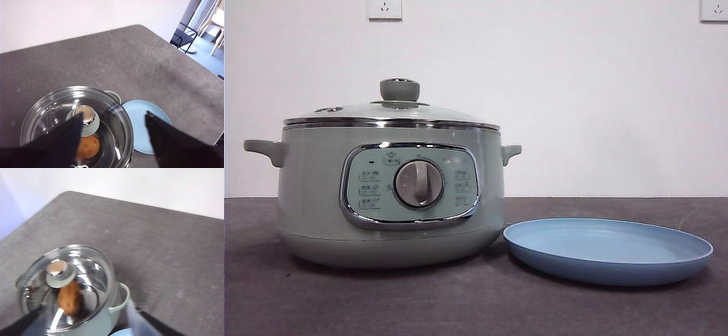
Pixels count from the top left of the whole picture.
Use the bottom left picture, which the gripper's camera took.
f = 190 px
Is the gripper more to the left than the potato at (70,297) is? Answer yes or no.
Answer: no
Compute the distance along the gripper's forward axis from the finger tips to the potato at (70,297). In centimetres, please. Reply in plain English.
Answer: The forward offset of the potato at (70,297) from the gripper's fingertips along the gripper's pointing direction is 30.3 centimetres.
